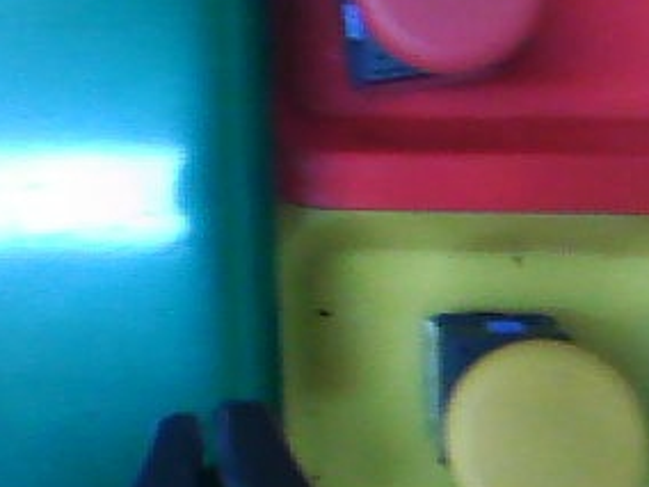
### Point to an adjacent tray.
(x=382, y=472)

